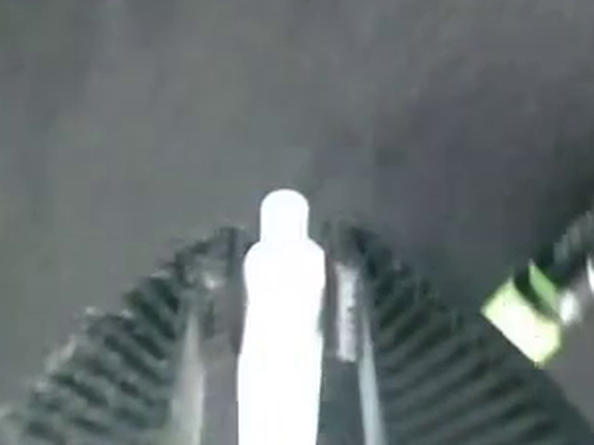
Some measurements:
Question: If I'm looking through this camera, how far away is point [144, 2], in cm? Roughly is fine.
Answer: 13 centimetres from the camera.

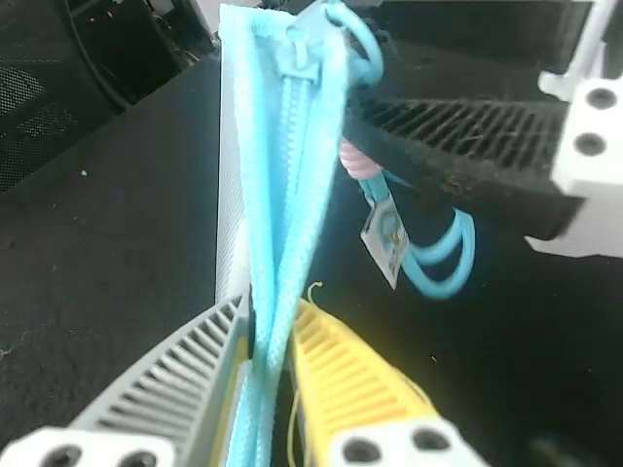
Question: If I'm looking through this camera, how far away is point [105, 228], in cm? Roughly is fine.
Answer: 38 centimetres from the camera.

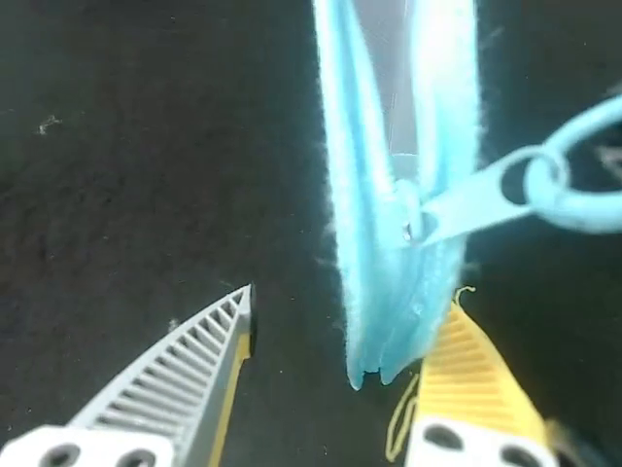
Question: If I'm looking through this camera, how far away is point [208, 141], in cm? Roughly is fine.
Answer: 34 centimetres from the camera.

